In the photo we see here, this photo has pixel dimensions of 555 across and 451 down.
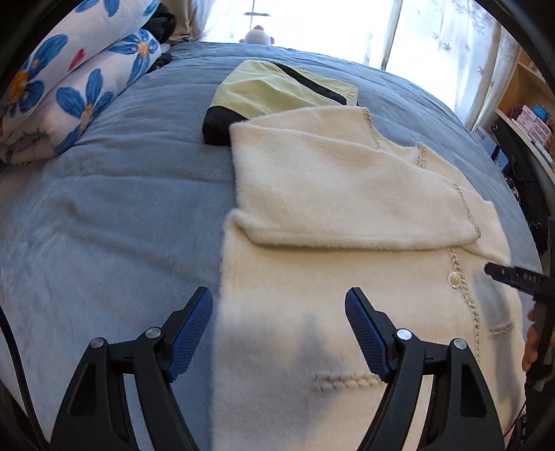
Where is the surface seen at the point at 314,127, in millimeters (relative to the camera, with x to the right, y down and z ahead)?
(58, -160, 286)

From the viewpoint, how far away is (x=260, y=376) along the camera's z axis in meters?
0.130

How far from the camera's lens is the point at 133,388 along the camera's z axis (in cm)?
10.9

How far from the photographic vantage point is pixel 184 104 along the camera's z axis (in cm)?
34.9

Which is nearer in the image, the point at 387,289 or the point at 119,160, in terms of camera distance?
the point at 387,289

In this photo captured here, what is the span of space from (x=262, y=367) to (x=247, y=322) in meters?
0.037

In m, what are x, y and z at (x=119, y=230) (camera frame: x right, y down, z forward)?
(-0.173, -0.005, 0.189)

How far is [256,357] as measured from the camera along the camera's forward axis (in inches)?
5.42

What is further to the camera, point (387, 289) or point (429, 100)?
point (429, 100)

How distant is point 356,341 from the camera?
0.151 m

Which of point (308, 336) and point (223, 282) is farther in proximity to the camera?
point (223, 282)

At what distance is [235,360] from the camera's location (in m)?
0.134

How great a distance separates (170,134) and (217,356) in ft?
1.071

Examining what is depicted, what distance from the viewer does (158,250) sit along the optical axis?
185mm

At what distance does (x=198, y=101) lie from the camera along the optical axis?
35.7cm

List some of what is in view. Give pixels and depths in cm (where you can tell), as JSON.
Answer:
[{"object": "blue bedspread", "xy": [121, 208], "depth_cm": 20.5}, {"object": "floral quilt", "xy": [69, 87]}, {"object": "cream cardigan", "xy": [347, 208], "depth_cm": 22.7}]

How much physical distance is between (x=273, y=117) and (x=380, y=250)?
0.238m

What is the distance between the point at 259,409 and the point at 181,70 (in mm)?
767
